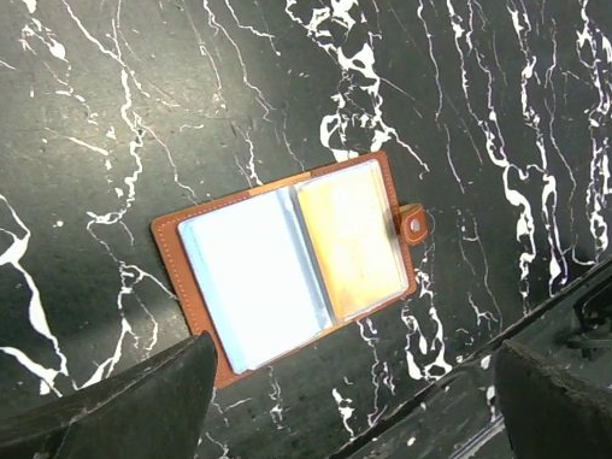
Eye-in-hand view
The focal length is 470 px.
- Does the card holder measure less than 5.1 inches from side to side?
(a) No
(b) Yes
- (b) Yes
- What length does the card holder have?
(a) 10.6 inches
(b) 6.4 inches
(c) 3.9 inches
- (b) 6.4 inches
